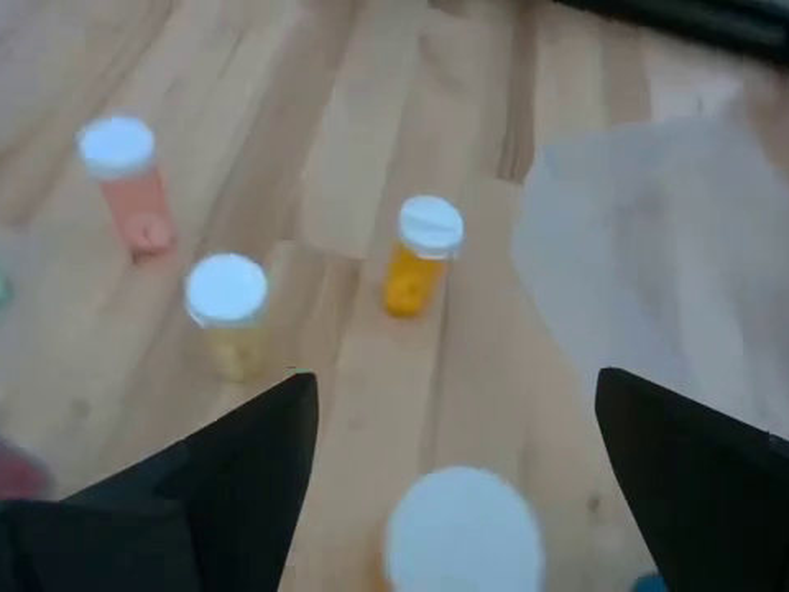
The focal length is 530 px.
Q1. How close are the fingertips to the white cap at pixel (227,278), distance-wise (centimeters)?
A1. 10.4 cm

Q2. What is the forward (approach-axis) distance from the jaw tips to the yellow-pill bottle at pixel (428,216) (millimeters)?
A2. 114 mm

